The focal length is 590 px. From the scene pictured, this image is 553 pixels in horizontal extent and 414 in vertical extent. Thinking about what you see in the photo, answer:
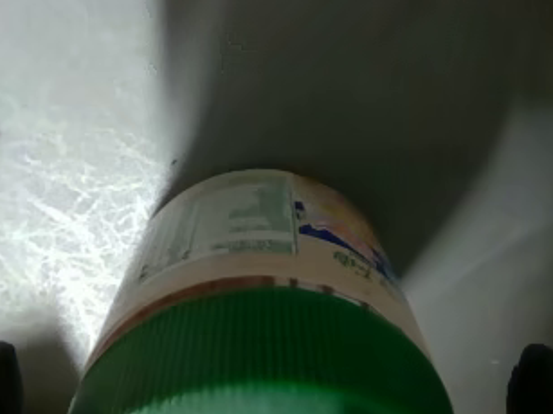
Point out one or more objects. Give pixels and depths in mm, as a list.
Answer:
- green-capped bottle (258, 251): 100 mm

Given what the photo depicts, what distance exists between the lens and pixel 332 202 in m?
0.136

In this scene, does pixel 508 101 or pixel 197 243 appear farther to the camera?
pixel 508 101

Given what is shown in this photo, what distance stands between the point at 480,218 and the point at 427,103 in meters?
0.035

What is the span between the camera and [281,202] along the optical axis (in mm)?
122

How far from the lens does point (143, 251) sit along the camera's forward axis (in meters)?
0.129

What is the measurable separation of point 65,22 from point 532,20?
10.9 centimetres

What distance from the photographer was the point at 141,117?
142mm

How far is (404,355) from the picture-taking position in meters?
0.086

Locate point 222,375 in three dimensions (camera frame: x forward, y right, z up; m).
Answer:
(0.075, -0.007, -0.021)

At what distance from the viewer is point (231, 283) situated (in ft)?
0.300

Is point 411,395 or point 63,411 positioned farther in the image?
point 63,411

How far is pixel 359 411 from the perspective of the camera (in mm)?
73

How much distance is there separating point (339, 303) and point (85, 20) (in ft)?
0.295

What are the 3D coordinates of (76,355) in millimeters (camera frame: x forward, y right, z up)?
(169, -57, -42)

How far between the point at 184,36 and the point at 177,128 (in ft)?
0.074

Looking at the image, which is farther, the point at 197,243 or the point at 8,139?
the point at 8,139

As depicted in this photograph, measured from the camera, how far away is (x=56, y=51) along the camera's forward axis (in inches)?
5.31
